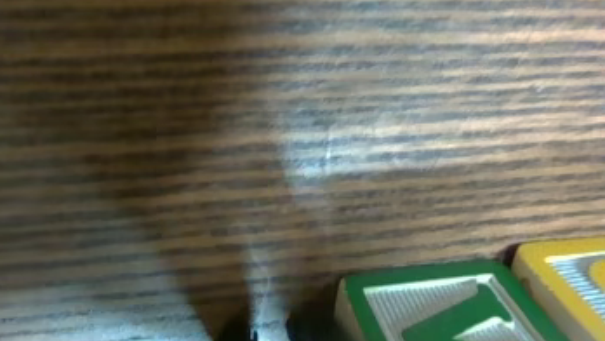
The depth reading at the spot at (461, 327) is 9 cm.
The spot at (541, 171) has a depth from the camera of 9 cm.
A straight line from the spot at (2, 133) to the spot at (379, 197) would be 5 cm long.
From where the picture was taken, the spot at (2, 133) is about 7 cm away.
